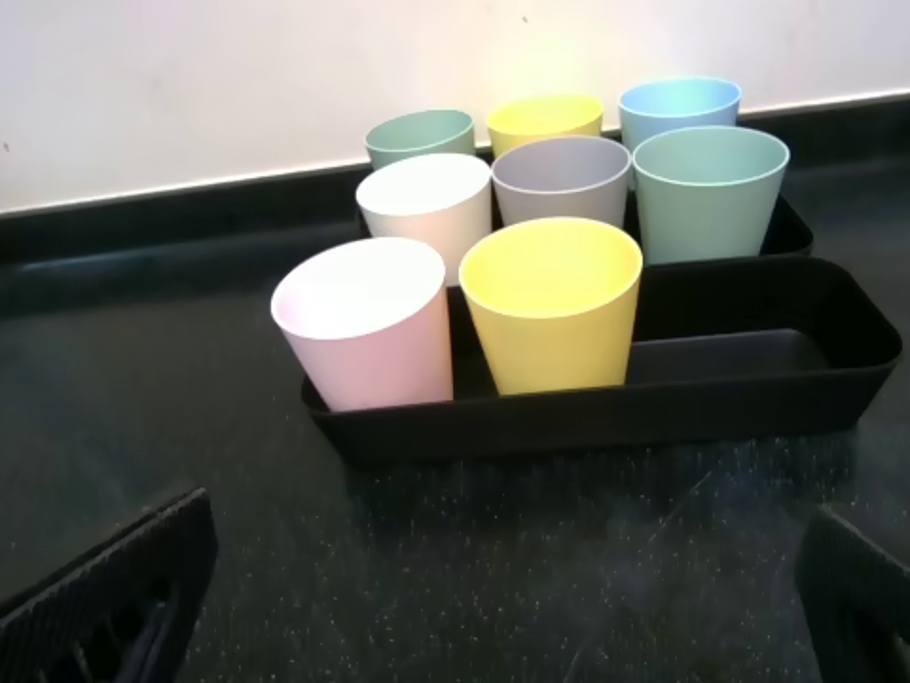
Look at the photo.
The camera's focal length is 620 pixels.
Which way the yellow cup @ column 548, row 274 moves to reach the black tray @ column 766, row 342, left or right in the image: right.
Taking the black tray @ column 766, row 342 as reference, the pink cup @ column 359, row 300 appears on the left side in the photo.
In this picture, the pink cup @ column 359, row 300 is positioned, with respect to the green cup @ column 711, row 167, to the left.
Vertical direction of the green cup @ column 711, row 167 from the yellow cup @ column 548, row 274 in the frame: up
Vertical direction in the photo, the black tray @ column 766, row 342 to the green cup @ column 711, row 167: up.
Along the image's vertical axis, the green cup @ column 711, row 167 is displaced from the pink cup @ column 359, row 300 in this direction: up.
